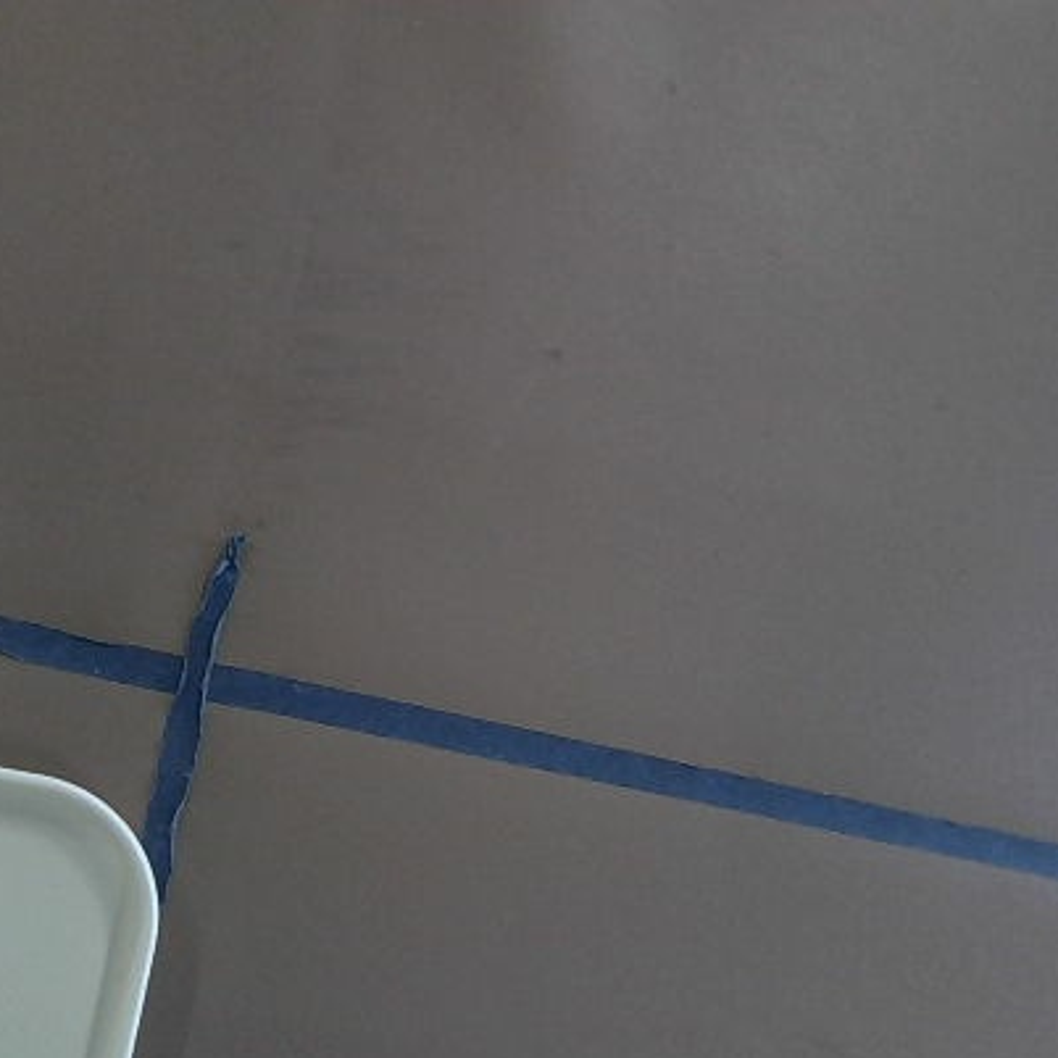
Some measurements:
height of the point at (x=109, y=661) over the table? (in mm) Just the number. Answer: 0
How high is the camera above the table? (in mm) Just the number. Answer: 317
